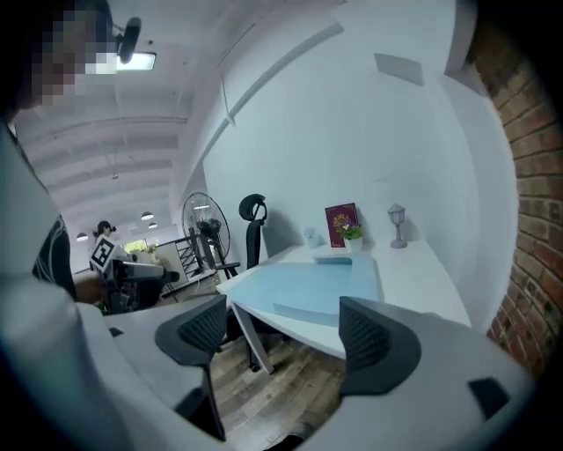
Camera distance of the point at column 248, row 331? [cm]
56.8cm.
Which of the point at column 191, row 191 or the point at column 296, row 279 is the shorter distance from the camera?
The point at column 296, row 279.
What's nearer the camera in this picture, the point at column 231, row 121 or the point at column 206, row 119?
The point at column 231, row 121.
